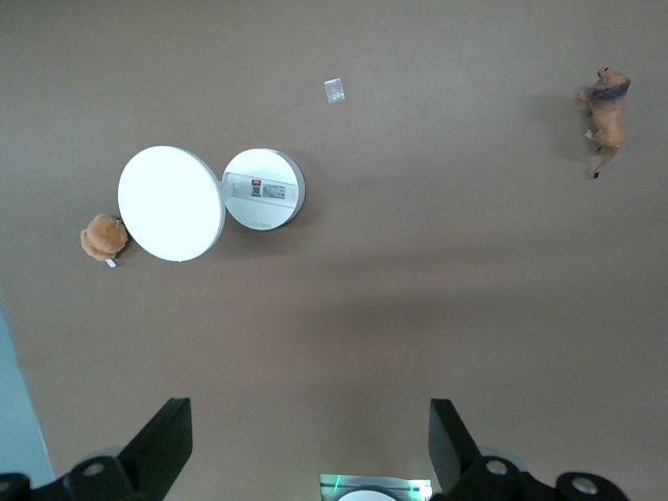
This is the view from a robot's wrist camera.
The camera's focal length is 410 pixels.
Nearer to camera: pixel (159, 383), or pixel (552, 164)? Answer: Pixel (552, 164).
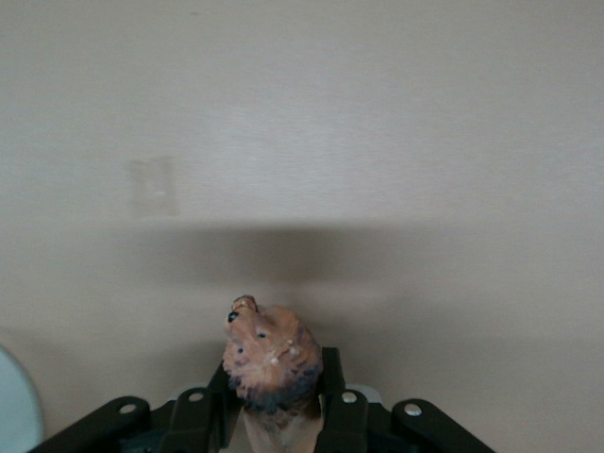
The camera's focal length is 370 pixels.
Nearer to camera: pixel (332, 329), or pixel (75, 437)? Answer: Pixel (75, 437).
